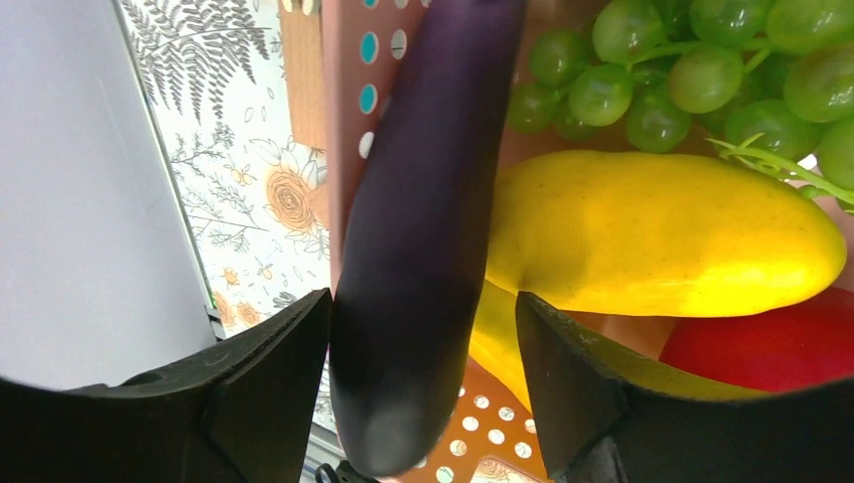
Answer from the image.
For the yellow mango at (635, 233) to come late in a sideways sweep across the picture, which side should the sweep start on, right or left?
left
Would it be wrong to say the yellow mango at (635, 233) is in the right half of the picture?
no
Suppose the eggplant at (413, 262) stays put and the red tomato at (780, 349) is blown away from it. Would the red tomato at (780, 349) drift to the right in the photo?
yes
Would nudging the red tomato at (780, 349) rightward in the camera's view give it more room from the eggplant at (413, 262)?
yes
